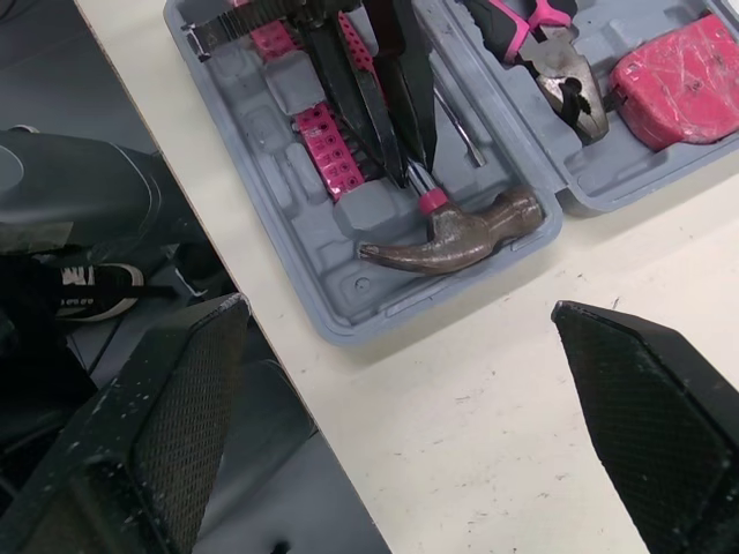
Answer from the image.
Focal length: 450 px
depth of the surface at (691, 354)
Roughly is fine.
Roughly 0.07 meters from the viewpoint.
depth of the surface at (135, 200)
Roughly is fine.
Roughly 0.39 meters from the viewpoint.
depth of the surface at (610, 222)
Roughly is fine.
Roughly 0.21 meters from the viewpoint.
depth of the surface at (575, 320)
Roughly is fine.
Roughly 0.09 meters from the viewpoint.
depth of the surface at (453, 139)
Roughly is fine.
Roughly 0.21 meters from the viewpoint.
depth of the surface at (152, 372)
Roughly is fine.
Roughly 0.07 meters from the viewpoint.
